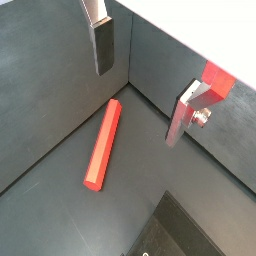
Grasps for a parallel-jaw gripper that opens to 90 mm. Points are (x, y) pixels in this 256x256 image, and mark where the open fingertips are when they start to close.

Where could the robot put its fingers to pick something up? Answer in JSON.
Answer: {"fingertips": [[94, 139], [117, 147]]}

